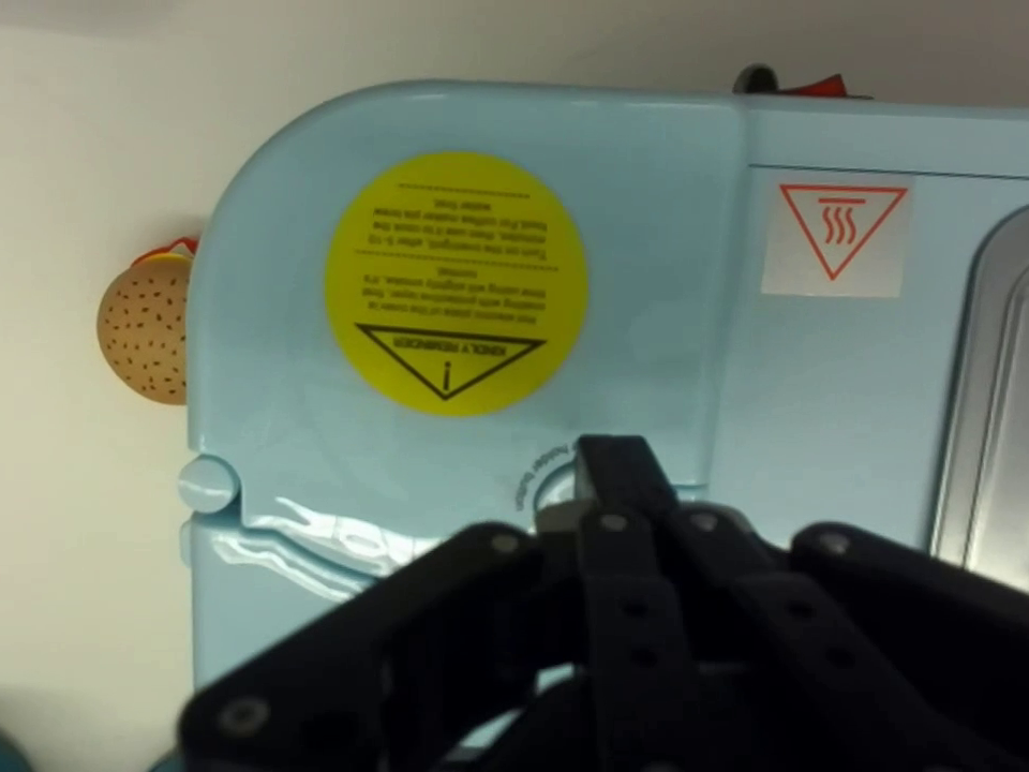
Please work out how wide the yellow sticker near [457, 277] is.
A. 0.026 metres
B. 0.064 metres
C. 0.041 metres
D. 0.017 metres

B.

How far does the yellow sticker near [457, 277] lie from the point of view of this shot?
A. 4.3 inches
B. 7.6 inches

B.

